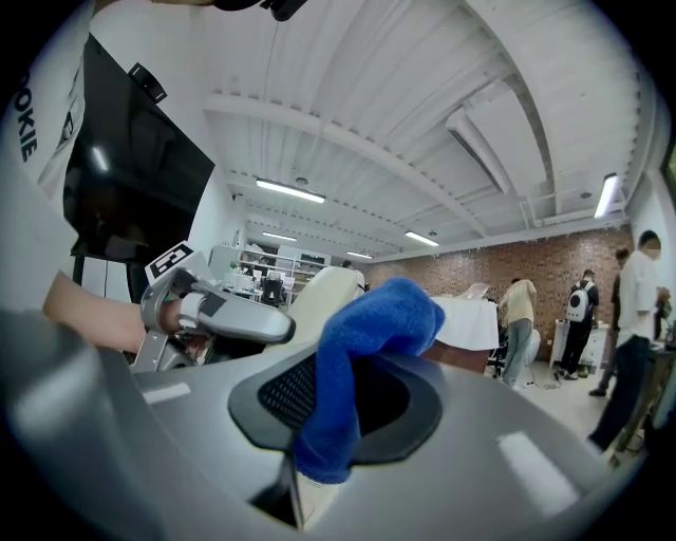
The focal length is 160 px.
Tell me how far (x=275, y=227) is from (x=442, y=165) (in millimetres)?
4414

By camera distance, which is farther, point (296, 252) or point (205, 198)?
point (296, 252)

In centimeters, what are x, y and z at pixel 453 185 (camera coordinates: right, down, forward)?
(192.5, -135.5, 215.6)

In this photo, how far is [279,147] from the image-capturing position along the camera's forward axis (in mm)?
1990

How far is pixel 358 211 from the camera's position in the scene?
12.021 ft

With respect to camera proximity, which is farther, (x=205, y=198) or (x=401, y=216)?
(x=401, y=216)

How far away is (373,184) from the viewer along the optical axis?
263.8 cm

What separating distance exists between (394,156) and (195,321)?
2.55m

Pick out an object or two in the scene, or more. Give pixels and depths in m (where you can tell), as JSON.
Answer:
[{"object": "handset", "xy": [324, 297]}, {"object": "cloth", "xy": [364, 332], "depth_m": 0.079}]

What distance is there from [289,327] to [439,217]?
4032 millimetres

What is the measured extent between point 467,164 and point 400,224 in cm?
233.5

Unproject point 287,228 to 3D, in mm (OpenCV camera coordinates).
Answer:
(-1509, -1124, 4561)

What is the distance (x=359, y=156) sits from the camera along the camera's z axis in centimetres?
205.4

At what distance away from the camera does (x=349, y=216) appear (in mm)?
3959

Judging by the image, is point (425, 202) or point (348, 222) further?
point (348, 222)

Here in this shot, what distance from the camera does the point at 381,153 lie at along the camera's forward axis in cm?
182.0

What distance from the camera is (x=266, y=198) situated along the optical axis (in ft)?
11.55

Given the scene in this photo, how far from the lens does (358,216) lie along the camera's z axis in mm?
3886
